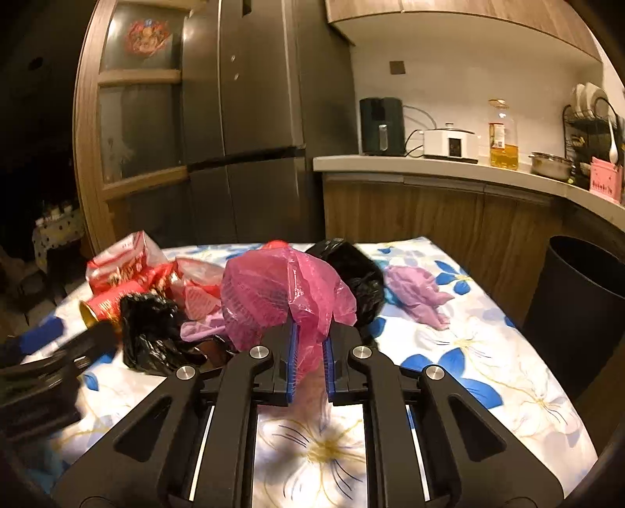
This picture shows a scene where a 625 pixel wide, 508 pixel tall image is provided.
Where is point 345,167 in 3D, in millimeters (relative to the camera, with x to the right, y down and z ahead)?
(131, -294, 825)

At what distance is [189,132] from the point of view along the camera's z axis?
100.8 cm

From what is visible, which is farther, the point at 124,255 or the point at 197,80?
the point at 197,80

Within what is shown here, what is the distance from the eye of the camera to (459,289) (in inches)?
11.51

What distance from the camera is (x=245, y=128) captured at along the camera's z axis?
2.718 ft

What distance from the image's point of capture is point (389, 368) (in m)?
0.070

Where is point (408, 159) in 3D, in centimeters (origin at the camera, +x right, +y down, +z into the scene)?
(32.7, -29.7, 70.4)

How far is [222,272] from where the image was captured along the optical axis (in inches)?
10.68

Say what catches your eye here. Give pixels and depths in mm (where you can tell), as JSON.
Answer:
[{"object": "dark bin", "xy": [578, 305]}, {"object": "pink plastic bag", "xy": [274, 297], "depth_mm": 121}]

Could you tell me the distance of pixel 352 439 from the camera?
0.122 metres

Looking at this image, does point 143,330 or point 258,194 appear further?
point 258,194

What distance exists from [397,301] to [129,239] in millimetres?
408

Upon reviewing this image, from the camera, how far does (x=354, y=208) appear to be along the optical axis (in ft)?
2.919

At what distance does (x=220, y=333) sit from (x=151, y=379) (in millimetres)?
87

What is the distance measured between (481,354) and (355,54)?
5.093 ft

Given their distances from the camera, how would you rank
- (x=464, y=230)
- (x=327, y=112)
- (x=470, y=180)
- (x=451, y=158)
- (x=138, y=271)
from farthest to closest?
(x=327, y=112)
(x=451, y=158)
(x=464, y=230)
(x=470, y=180)
(x=138, y=271)

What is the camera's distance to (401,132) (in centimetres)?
98.9

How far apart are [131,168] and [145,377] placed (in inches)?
46.96
